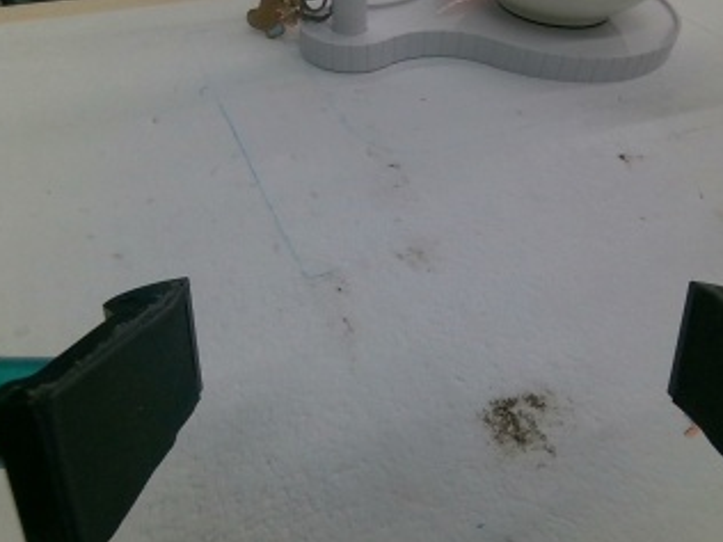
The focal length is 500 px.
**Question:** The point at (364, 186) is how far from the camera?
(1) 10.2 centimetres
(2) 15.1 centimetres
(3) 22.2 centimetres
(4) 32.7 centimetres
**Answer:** (3)

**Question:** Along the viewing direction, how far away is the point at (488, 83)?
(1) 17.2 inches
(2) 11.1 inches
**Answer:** (2)

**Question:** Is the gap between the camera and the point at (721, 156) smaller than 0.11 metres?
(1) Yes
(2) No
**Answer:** (2)

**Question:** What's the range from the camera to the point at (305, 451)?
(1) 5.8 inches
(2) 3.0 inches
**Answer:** (1)

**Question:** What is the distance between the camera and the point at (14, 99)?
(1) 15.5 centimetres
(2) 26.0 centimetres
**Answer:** (2)

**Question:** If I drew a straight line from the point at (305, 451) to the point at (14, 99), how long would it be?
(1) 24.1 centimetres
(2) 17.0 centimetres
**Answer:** (1)

